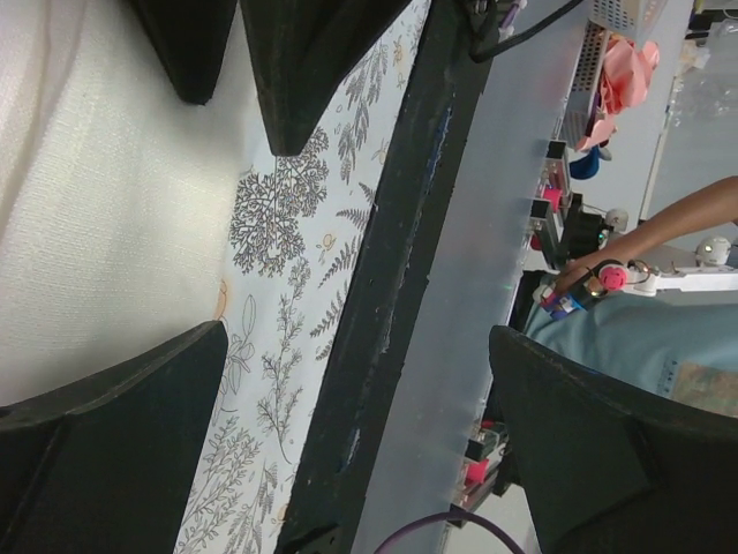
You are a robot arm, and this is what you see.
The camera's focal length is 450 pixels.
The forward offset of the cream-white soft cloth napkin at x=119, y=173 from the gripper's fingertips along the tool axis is 3 cm.
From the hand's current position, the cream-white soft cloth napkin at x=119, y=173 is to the left.
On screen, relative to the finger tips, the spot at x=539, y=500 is lower.
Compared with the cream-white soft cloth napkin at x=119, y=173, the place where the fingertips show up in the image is lower.
